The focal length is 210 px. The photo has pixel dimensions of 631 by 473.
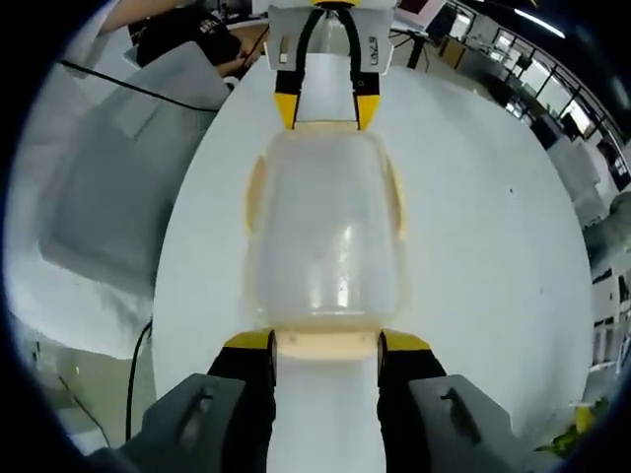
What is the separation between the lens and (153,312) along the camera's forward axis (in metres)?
0.175

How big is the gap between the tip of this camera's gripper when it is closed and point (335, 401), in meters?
0.109

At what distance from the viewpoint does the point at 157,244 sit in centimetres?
21.1

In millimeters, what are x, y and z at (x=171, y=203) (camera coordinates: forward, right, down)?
(242, -221, -53)

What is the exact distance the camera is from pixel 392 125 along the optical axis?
0.311m

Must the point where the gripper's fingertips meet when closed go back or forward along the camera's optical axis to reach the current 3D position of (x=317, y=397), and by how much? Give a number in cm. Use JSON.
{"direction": "forward", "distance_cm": 3.3}

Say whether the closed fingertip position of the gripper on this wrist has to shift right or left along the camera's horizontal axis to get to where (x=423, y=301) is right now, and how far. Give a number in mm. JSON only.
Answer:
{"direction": "right", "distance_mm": 99}

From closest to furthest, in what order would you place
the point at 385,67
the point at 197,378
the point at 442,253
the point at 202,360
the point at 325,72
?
the point at 197,378 → the point at 385,67 → the point at 202,360 → the point at 442,253 → the point at 325,72

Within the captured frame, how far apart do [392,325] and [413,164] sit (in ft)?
0.750

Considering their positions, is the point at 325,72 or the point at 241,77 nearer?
the point at 325,72

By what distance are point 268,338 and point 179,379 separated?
176 mm

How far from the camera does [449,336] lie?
7.44 inches

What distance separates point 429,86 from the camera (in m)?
0.425

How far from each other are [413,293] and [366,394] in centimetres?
12.0

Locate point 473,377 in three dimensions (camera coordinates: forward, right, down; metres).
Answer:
(0.167, 0.191, 0.175)

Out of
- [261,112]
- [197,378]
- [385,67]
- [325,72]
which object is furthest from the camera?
[325,72]

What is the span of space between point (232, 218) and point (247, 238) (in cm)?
3.5

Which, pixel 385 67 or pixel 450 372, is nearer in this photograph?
pixel 385 67

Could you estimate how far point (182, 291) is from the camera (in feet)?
0.619

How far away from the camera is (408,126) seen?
31.6 centimetres

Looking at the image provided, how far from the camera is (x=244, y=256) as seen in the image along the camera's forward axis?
0.687ft

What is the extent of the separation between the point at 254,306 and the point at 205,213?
13.0 centimetres

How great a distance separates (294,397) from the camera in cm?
15.9

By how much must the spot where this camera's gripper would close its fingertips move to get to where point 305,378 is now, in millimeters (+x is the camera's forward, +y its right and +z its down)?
(40, -28, 78)

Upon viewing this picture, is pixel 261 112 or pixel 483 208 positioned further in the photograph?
pixel 261 112

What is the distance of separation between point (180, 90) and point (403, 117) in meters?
0.417

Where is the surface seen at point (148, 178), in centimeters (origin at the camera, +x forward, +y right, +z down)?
(20.7, -24.5, -8.6)
